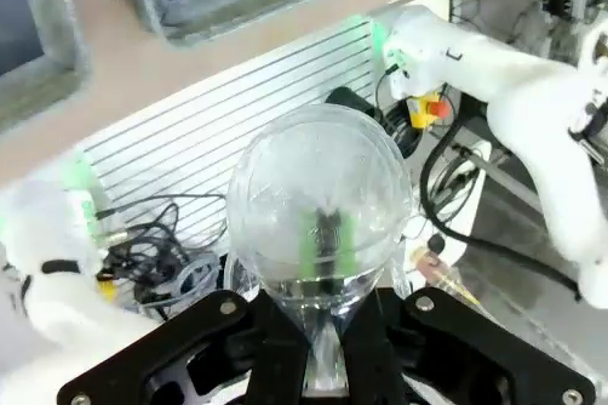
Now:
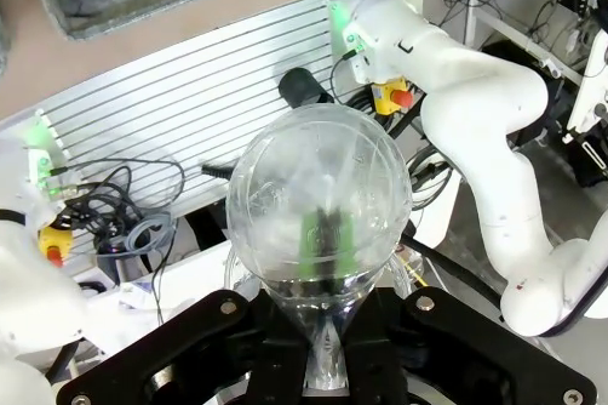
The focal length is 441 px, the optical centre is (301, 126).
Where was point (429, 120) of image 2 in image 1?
[497, 122]
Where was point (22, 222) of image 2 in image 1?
[79, 272]
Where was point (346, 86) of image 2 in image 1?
[384, 102]
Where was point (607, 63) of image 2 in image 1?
[594, 62]
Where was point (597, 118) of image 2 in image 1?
[589, 116]
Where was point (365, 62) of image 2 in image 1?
[404, 76]
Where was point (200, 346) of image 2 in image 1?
on the gripper
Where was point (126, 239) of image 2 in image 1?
[173, 284]
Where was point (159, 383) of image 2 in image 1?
on the gripper
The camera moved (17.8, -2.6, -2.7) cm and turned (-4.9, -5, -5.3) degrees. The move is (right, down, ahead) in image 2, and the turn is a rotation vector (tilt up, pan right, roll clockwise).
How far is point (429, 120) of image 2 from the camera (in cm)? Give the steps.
In image 1: (497, 122)
Lens distortion: too large to triangulate
Estimated depth: about 66.2 cm
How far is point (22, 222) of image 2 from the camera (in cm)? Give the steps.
In image 1: (79, 272)
Lens distortion: too large to triangulate
Estimated depth: about 58.9 cm
